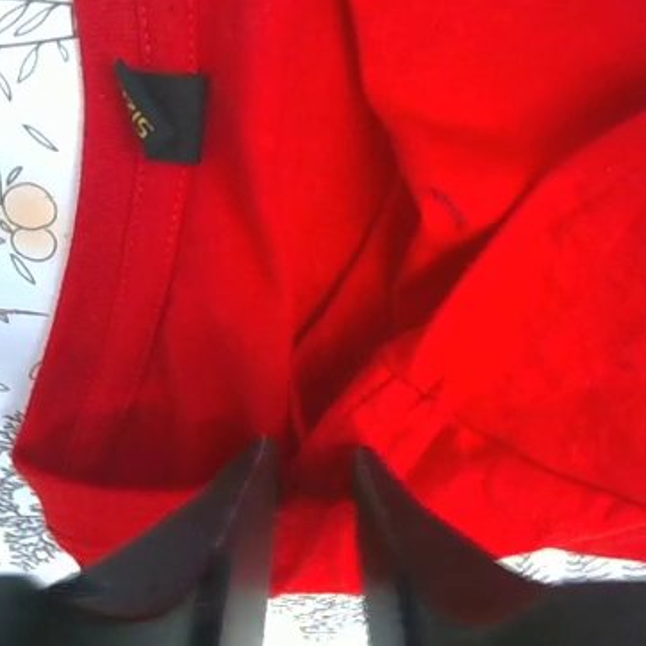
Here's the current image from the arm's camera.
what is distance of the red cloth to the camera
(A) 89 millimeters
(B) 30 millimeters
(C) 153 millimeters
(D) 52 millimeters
(C) 153 millimeters
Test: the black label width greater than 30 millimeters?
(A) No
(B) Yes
(A) No
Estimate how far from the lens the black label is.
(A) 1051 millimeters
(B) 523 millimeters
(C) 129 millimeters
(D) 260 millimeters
(C) 129 millimeters
